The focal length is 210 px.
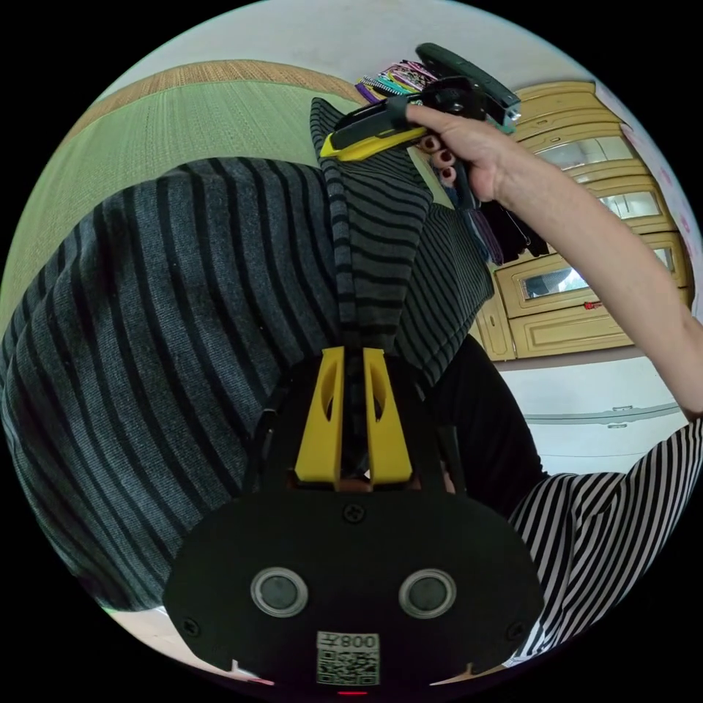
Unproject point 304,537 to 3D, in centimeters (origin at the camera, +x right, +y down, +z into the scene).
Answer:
(-1.3, 4.7, 4.1)

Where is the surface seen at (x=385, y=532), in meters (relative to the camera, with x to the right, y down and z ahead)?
(0.008, 0.046, 0.043)

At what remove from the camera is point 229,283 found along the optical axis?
8.7 cm

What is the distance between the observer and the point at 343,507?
0.159 ft

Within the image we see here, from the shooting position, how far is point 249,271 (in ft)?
0.304

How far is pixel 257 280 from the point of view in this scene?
0.095 meters

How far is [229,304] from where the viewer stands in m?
0.087

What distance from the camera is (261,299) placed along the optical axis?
0.097 meters

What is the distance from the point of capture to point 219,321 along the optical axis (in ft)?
0.274

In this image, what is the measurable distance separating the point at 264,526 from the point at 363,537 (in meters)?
0.027

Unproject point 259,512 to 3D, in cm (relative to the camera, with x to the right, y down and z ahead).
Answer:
(-2.7, 4.4, 4.5)

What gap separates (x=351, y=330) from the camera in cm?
12.4

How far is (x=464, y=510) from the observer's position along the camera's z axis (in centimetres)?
4.5

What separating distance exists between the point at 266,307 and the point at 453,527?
0.119 meters
